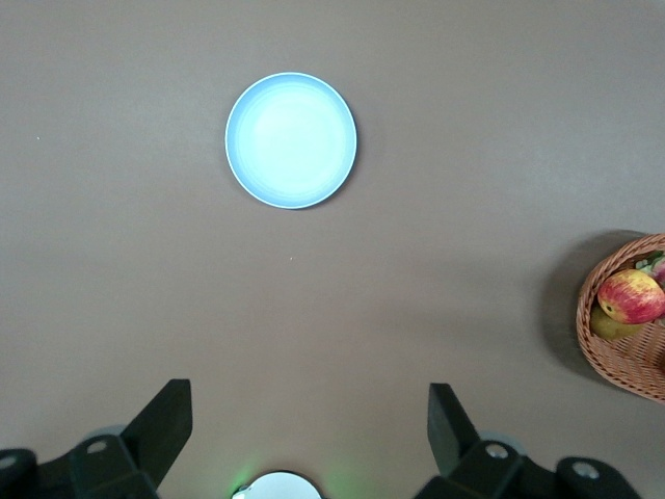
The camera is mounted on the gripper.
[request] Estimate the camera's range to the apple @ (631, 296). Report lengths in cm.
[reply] about 52.2cm
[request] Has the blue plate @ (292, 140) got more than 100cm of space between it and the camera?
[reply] no
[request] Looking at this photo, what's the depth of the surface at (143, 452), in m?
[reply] about 0.114m
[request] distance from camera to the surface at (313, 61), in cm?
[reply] about 60.5cm
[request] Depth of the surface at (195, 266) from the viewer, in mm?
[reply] about 666mm
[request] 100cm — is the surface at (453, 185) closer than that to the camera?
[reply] yes
